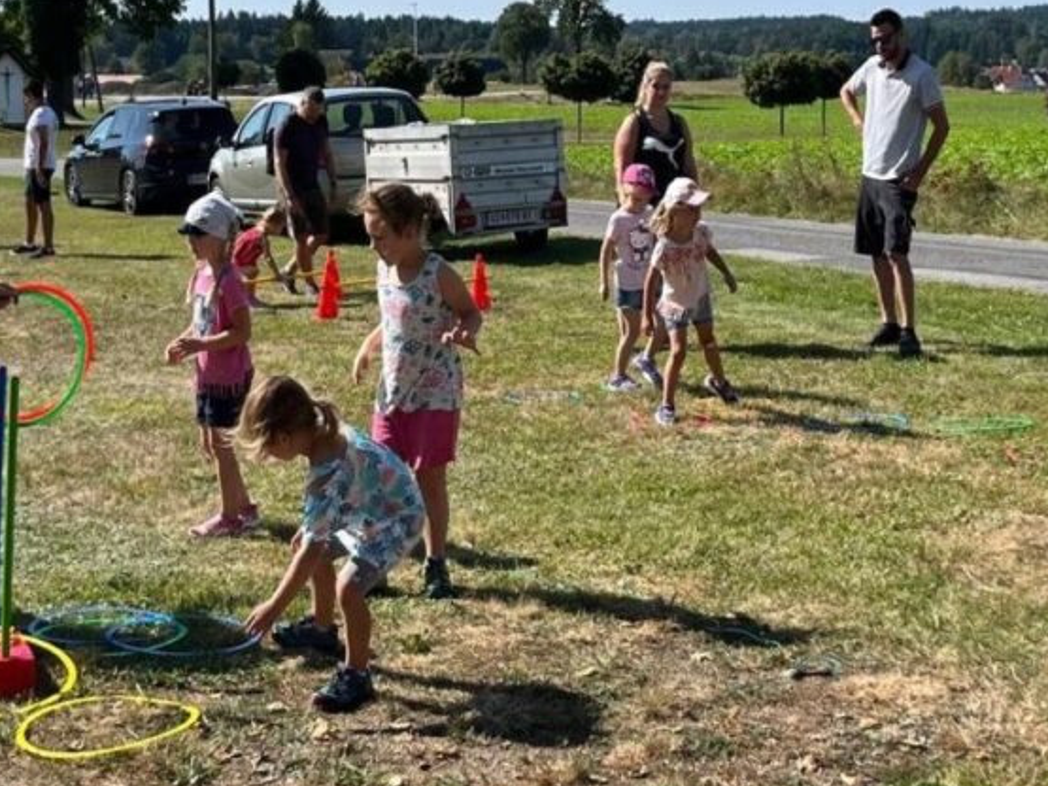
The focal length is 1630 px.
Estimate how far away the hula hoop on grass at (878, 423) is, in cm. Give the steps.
Edges: (846, 422), (911, 424)
Physical span ≈ 34.8 cm
Span in pixels = √((911 - 846)² + (424 - 422)²) = 65 px
Distance = focal length × physical span / span in pixels = 1630 × 34.8 / 65 = 872.7 cm
